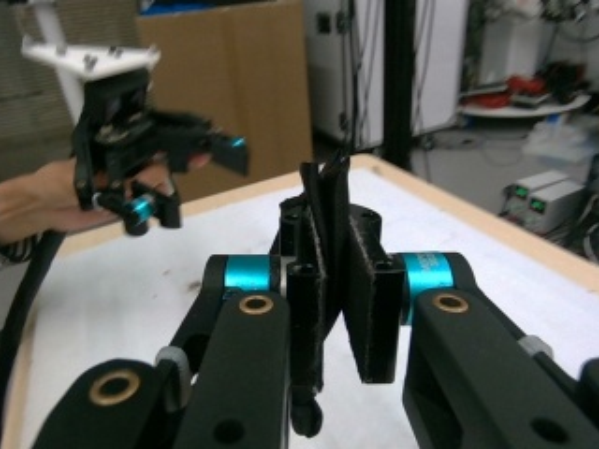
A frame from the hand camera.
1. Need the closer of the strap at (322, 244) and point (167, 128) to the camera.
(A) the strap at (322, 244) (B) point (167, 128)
A
